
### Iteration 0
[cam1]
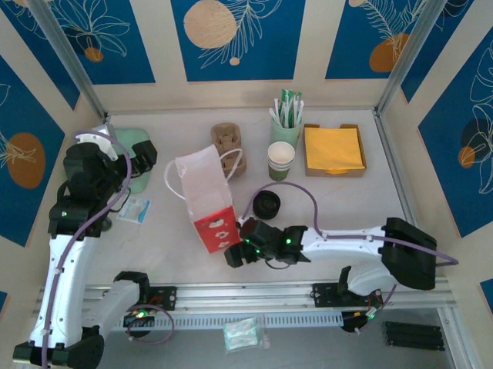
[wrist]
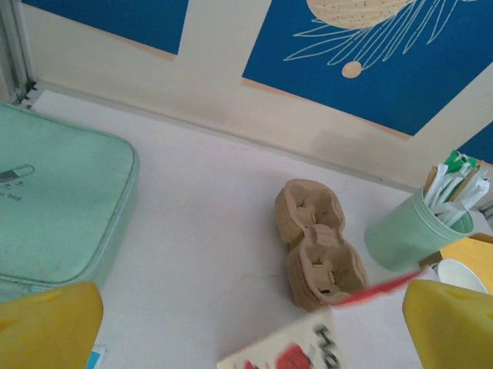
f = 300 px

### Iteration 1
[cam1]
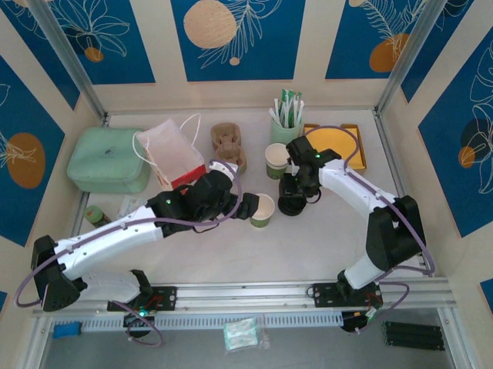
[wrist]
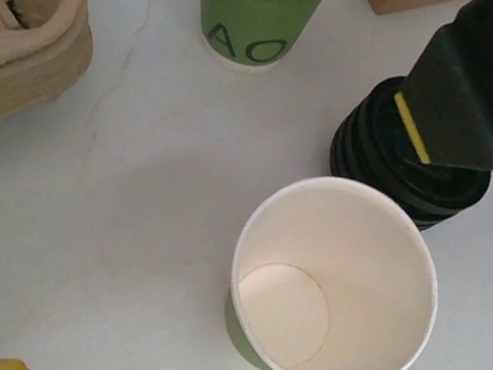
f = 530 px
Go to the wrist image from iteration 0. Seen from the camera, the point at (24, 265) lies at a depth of 11.7 inches.
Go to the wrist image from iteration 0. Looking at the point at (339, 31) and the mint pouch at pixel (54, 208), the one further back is the point at (339, 31).
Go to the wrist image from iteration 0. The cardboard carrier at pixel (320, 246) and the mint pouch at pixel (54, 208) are 14.1 inches apart.
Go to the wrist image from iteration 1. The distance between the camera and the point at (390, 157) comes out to 11.4 inches.
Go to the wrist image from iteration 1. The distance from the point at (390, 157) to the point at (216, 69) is 5.6 inches.
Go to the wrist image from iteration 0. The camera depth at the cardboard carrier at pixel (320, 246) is 18.1 inches.
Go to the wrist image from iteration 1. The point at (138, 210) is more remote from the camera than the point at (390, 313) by 3.2 inches.
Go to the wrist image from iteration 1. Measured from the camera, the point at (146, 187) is 12.9 inches away.
